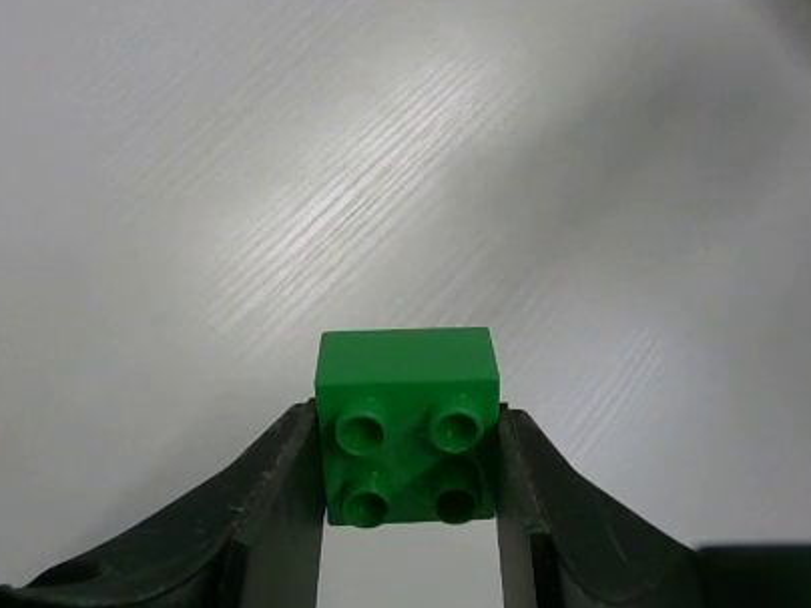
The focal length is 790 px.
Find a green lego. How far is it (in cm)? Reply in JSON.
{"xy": [406, 398], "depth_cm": 13.4}
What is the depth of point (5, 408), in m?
0.266
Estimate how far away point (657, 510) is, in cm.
34.5
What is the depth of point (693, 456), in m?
0.352
